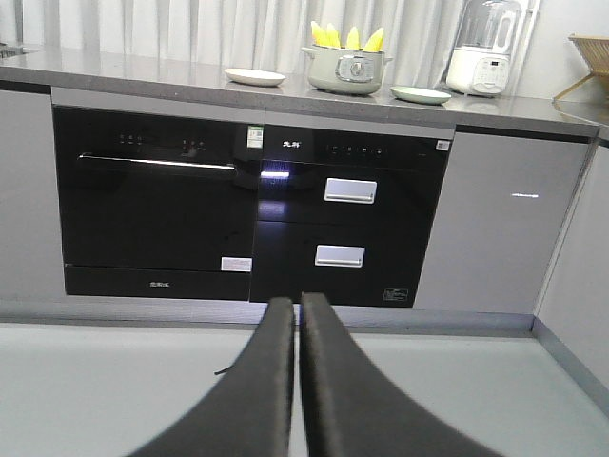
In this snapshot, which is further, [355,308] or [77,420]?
[355,308]

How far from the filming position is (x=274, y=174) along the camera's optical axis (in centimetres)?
146.1

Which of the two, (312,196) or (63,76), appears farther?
(312,196)

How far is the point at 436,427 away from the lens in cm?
6.5

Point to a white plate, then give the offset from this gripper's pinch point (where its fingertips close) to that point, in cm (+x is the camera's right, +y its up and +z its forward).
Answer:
(255,77), offset (-12.5, 43.3, 132.7)

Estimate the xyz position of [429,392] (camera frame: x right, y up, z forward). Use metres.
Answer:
(0.410, -0.565, 1.464)

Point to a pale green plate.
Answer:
(421, 95)

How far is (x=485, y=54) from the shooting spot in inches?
71.74

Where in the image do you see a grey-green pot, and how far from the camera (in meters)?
(347, 69), 1.442 meters

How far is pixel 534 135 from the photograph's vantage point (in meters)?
1.50

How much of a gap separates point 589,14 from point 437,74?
0.67 metres

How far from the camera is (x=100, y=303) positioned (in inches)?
61.45

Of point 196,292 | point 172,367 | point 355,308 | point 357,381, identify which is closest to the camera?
point 357,381

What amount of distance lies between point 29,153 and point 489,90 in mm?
1633

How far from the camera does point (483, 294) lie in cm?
173.3

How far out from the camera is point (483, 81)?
6.084 ft

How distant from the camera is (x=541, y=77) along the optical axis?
2086 mm

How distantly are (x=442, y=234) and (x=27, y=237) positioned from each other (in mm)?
1325

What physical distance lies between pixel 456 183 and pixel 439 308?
19.33 inches

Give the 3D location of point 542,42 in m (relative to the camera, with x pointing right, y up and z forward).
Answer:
(1.047, 0.709, 2.025)

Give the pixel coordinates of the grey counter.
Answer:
(115,69)
